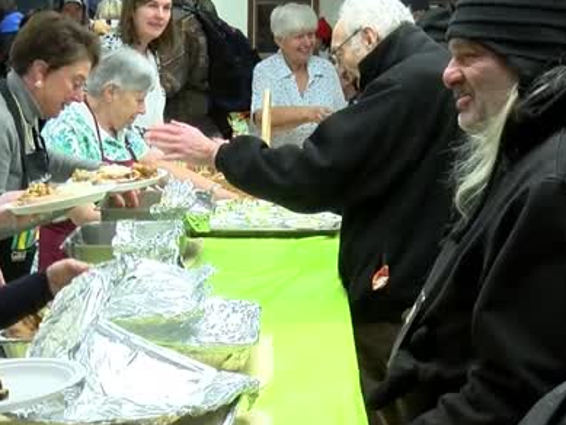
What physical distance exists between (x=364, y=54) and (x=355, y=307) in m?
0.74

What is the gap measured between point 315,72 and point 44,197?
8.96 ft

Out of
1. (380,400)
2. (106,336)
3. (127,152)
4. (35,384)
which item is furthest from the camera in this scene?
(127,152)

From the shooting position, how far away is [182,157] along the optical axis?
2.99 m

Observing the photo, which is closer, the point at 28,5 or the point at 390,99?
the point at 390,99

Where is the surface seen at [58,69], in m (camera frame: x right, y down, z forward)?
(-0.60, -0.38, 2.70)

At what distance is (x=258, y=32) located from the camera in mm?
10638

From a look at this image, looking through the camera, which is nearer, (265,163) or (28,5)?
(265,163)

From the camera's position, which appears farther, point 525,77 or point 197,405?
point 525,77

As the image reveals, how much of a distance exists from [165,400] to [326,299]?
41.4 inches

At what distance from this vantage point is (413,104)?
96.3 inches

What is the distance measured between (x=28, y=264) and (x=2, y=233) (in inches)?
9.5

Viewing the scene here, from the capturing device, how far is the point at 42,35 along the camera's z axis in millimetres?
2681

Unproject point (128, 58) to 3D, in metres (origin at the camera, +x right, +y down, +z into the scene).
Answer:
(-0.47, -0.46, 3.09)

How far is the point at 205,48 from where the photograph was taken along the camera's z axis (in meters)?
4.99

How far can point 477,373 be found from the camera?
62.0 inches

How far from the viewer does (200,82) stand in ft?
16.3

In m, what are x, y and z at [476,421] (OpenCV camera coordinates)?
(0.29, 0.31, 1.57)

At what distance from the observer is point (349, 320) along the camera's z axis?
7.62 ft

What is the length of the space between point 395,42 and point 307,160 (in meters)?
0.37

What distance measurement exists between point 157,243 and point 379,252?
1.71ft

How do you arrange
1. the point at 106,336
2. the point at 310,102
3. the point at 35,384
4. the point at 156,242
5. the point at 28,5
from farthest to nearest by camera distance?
the point at 28,5 > the point at 310,102 > the point at 156,242 > the point at 106,336 > the point at 35,384

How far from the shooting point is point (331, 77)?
4.98 metres
